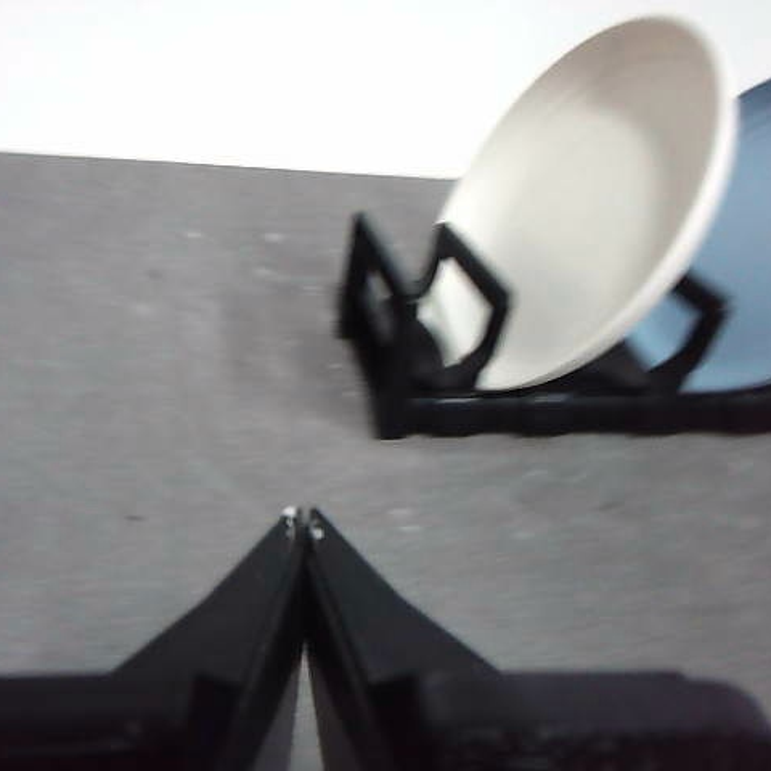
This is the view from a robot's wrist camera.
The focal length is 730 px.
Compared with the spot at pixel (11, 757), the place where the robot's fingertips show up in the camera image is higher.
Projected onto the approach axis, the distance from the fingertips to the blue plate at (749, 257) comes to 0.306 m.
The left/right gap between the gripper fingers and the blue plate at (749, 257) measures 0.256 m right.
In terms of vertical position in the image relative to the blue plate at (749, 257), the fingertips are further down.
